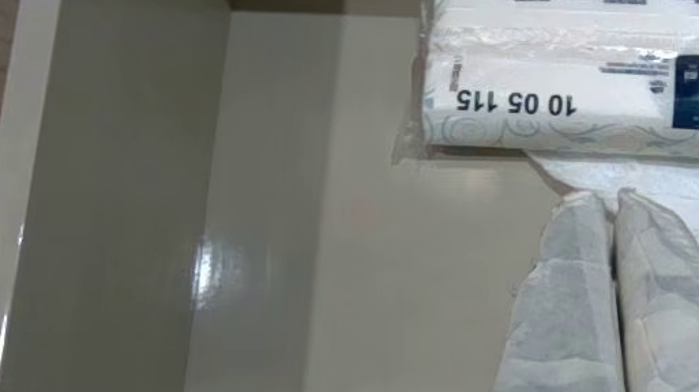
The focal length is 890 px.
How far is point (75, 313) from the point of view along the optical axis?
37.4 centimetres

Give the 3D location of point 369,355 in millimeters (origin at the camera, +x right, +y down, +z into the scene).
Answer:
(11, 79, 445)

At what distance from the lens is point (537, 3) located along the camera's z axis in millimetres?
433

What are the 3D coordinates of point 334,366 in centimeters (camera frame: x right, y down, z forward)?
(-0.6, 8.5, 44.7)

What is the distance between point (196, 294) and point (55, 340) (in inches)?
4.41

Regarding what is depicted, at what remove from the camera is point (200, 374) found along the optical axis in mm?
461

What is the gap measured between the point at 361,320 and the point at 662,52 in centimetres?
19.6

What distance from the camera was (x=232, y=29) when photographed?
19.73 inches

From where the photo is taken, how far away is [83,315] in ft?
1.249

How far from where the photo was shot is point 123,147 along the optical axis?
40.2cm

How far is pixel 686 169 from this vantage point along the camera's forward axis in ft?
1.404

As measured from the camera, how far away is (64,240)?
36.7 centimetres

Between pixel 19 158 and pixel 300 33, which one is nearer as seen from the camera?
pixel 19 158

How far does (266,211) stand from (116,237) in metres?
0.091

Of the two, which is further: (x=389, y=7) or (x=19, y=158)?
(x=389, y=7)

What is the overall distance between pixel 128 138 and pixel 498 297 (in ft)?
0.595

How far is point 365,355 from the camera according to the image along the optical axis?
0.445 m

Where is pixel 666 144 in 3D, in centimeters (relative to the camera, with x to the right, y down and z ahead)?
(15.2, -2.5, 41.5)

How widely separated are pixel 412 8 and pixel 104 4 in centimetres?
16.5

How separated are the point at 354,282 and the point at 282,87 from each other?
0.361ft
